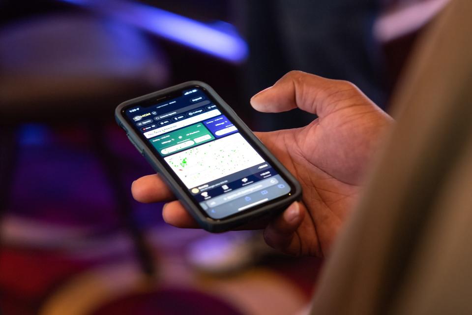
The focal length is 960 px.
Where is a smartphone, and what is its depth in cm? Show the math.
Pixel: (208, 156)
Opposite edges: (132, 99), (277, 211)
Span in the image = sqrt((277 - 132)^2 + (211 - 99)^2) = 183 px
Actual span: about 15.2 cm
Distance = focal length * actual span / span in the image = 960 * 15.2 / 183 = 79.7 cm
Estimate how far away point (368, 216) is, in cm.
54.5
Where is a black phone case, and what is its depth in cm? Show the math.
Pixel: (181, 191)
Opposite edges: (122, 103), (274, 213)
Span in the image = sqrt((274 - 122)^2 + (213 - 103)^2) = 188 px
Actual span: about 15.4 cm
Distance = focal length * actual span / span in the image = 960 * 15.4 / 188 = 78.6 cm
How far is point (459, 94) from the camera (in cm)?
52.5
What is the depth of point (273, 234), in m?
0.81
